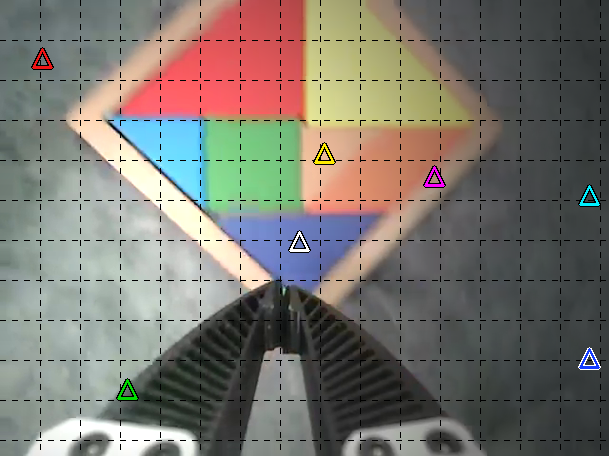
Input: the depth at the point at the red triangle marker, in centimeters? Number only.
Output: 15.5
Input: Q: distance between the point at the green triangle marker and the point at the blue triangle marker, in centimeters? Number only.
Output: 19.2
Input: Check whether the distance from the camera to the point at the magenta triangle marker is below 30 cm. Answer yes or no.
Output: Yes.
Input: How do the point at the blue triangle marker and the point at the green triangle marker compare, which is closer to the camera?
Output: point at the green triangle marker
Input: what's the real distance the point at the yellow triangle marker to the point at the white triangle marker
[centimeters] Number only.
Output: 3.5
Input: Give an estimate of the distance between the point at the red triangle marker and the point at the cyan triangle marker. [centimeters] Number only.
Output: 22.4
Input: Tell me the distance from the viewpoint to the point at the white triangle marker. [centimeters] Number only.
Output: 16.4
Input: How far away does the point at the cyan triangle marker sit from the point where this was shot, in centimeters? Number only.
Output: 18.6
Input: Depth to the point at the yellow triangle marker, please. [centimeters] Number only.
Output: 16.2
